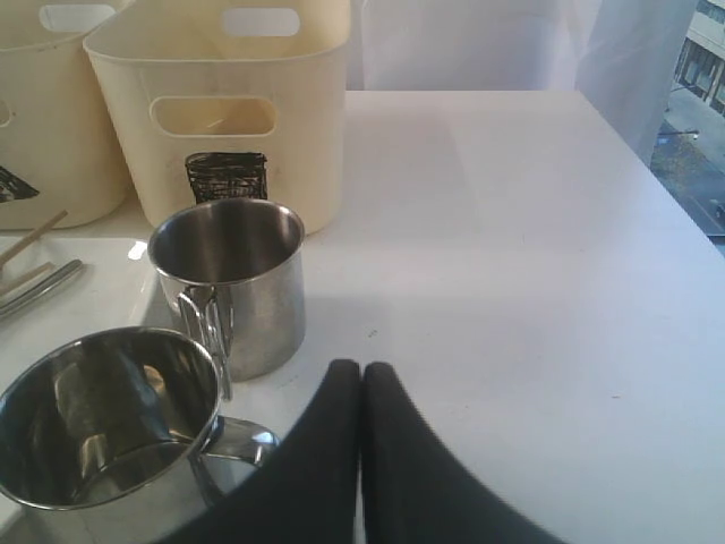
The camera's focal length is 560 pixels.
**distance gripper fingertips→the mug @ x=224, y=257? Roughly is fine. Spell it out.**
Twenty-nine centimetres

